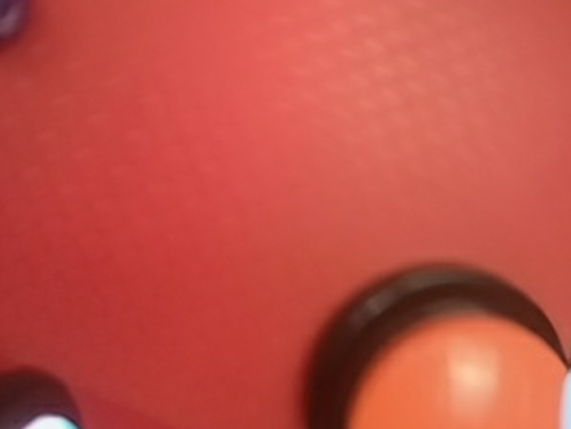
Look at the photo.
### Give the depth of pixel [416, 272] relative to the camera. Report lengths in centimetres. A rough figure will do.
21 cm

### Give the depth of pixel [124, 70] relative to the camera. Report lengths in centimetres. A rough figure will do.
20 cm

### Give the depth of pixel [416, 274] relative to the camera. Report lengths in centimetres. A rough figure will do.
21 cm

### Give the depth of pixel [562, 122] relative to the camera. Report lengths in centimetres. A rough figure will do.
21 cm

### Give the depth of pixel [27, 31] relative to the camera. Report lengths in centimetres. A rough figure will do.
19 cm

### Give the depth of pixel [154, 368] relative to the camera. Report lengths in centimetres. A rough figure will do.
21 cm

